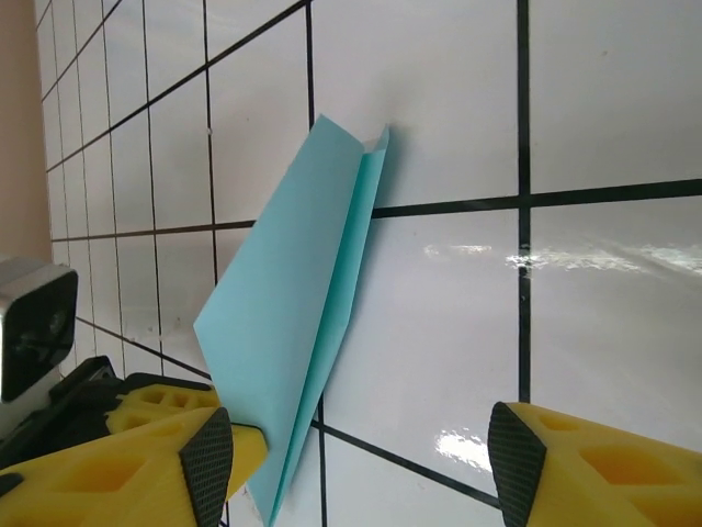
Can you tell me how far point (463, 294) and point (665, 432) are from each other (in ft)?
0.217

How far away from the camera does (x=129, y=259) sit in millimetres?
392

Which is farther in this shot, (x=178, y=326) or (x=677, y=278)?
(x=178, y=326)

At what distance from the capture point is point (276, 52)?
21.6 centimetres

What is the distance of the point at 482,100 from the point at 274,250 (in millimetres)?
87

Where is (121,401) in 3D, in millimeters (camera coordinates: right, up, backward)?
(-99, -57, -186)

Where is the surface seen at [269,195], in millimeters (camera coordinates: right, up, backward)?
(-43, 38, -229)

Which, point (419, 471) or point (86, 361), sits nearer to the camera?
point (419, 471)

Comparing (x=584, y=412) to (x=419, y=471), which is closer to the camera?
(x=584, y=412)

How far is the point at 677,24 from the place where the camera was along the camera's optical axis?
0.103m

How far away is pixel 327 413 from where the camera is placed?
0.676ft

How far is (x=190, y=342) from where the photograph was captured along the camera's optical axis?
1.015ft

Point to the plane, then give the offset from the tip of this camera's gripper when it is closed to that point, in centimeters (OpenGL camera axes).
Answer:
[296, 318], offset (-2.4, 1.4, -8.0)

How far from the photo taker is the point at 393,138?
167mm

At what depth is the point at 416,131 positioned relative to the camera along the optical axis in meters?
0.159

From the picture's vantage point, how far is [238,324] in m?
0.164

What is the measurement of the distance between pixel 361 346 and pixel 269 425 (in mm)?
54
